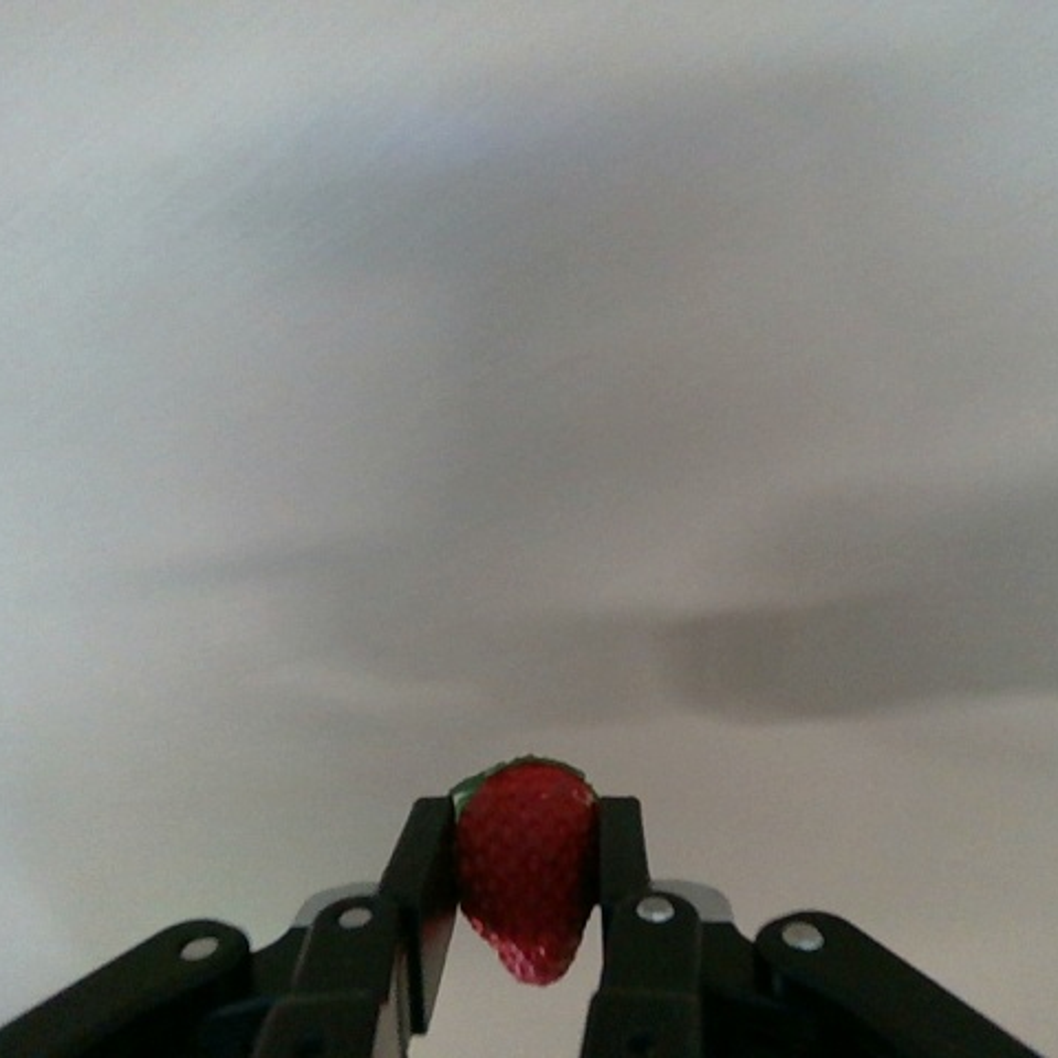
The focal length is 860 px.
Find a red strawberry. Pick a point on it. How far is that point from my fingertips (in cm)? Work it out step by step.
Where the fingertips would meet: at (526, 843), depth ≈ 16.4 cm
Red strawberry: at (525, 827), depth ≈ 14.6 cm
Forward = object depth - fingertip depth = 14.6 - 16.4 = -1.8 cm
Right of the fingertips ≈ 0.1 cm
Down from the fingertips ≈ -0.9 cm
Distance = sqrt(forward^2 + right^2 + down^2) = sqrt((-1.8)^2 + 0.1^2 + (-0.9)^2) = 2.0 cm
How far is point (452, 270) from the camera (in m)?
0.171
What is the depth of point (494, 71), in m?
0.151
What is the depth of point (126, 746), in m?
0.273
